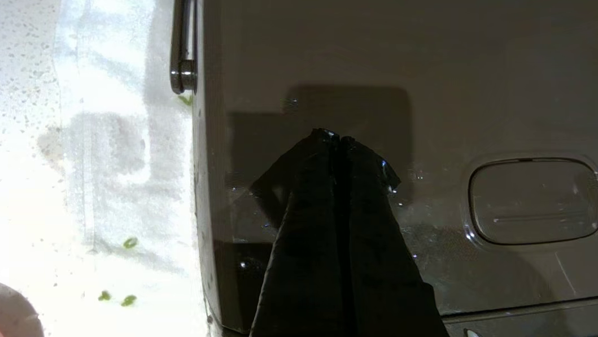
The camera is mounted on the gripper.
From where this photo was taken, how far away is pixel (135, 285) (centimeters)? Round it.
29

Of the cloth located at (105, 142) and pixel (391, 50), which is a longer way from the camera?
cloth located at (105, 142)

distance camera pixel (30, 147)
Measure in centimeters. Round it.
30

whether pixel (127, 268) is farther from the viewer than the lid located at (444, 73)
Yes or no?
Yes

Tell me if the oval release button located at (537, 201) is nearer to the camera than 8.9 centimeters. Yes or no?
No

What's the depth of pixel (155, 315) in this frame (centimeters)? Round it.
29

